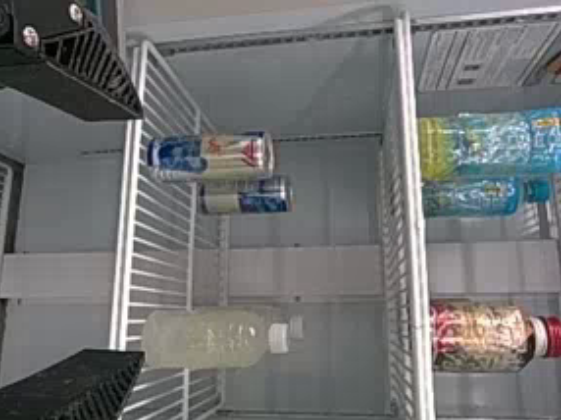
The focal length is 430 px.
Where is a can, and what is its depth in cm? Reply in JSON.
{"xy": [210, 156], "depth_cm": 45.3}
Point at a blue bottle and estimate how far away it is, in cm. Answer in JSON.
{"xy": [538, 142], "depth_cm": 40.0}
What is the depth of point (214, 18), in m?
0.450
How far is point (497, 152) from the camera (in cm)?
40.5
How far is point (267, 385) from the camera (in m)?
0.718
